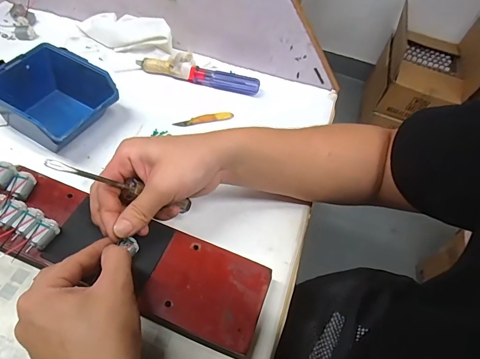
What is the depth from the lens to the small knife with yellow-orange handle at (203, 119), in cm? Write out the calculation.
Edges: (172, 124), (233, 114)
True size across the line of sight ≈ 8.4 cm
Size in pixels = sqrt((233 - 172)^2 + (124 - 114)^2) = 62 px
Focal length ≈ 340 px
Distance = focal length * true size / size in pixels = 340 * 8.4 / 62 = 46.1 cm
